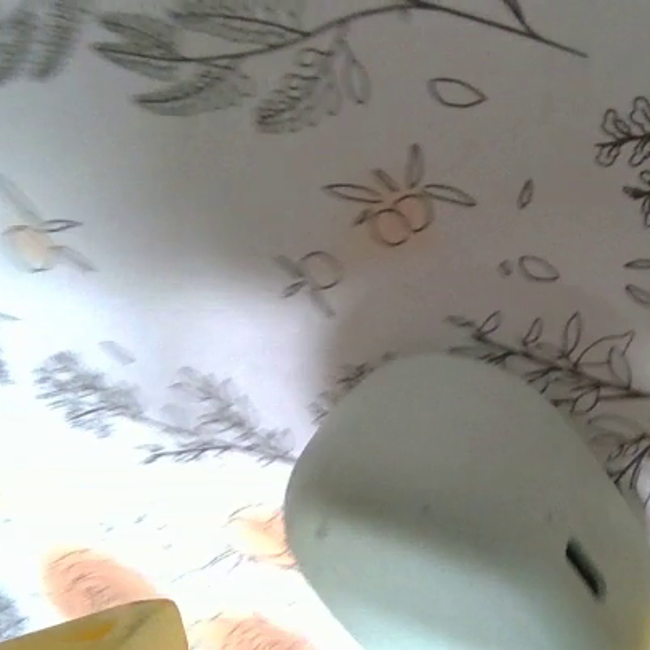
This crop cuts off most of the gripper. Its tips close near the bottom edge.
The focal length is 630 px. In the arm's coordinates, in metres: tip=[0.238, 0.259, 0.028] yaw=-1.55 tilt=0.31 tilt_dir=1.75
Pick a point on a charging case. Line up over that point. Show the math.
Charging case: at (470, 620)
Spot straight below the gripper: (426, 625)
Error right in the image ≈ 0.008 m
Error up in the image ≈ 0.013 m
Image right, in the arm's axes = (cos(yaw), sin(yaw)) = (cos(-1.55), sin(-1.55)) = (0.021, -1.000)
Image up, in the arm's axes = (-sin(yaw), cos(yaw)) = (1.000, 0.021)
Move = error right * image right + error up * image up = 0.008 * (0.021, -1.000) + 0.013 * (1.000, 0.021) = (0.013, -0.008) m
Goal = tip + move = (0.238, 0.259) + (0.013, -0.008) = (0.251, 0.251) m
Length of the move = sqrt(0.013^2 + (-0.008)^2) = 0.015 m
Already lined up (within 0.02 m)? 0.015 < 0.02, so yes
